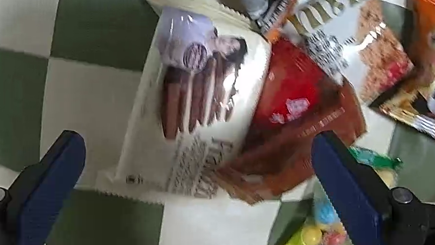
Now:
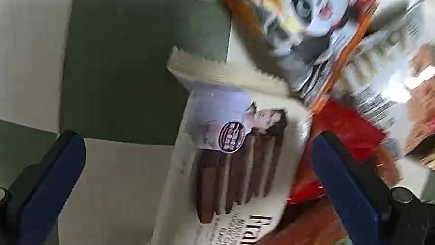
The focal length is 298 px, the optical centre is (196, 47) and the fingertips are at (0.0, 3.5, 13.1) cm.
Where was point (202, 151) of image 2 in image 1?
[168, 67]
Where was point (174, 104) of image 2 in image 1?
[149, 32]
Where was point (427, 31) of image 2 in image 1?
out of view
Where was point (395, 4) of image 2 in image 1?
out of view
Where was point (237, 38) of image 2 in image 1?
out of view
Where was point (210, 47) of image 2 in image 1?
out of view
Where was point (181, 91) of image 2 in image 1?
[153, 16]
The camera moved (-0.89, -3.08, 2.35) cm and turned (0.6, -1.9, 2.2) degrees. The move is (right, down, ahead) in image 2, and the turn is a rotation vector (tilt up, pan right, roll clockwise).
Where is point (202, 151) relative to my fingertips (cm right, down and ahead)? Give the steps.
In image 1: (168, 67)
Lens distortion: small
With the camera's turn undone = (168, 67) rotated by (-0.6, 1.9, -2.2) degrees = (179, 71)
Shift in y = 71 - 151 = -80 px
Pixels from centre = 71 - 47 = 24 px
Depth = (focal length * move down - pixels from centre * move ahead) / shift = (298 * (-3.08) - 24 * 2.35) / (-80) = (-917.84 - 56.4) / (-80) = -974.24 / (-80) = 12.2 cm
Right of the camera ≈ 0.3 cm
Down from the camera ≈ 4.4 cm
From the fingertips = (right, down, depth) - fingertips = (0.3, 4.4, 12.2) - (0.0, 3.5, 13.1) = (0.3, 0.9, -0.9) cm
Between the fingers? yes
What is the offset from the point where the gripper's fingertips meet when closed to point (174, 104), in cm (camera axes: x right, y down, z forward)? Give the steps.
In image 1: (149, 32)
Lens distortion: small
With the camera's turn undone = (149, 32) rotated by (-0.6, 1.9, -2.2) degrees = (159, 37)
Shift in y = 37 - 104 = -67 px
Pixels from centre = 37 - 47 = -10 px
Depth = (focal length * move down - pixels from centre * move ahead) / shift = (298 * (-3.08) - (-10) * 2.35) / (-67) = (-917.84 - (-23.5)) / (-67) = -894.34 / (-67) = 13.3 cm
Right of the camera = (x - centre x) * depth / focal length = (174 - 196) * 13.3 / 298 = -1.0 cm
Down from the camera = (y - centre y) * depth / focal length = (104 - 47) * 13.3 / 298 = 2.5 cm
From the fingertips = (right, down, depth) - fingertips = (-1.0, 2.5, 13.3) - (0.0, 3.5, 13.1) = (-1.0, -1.0, 0.2) cm
Between the fingers? yes
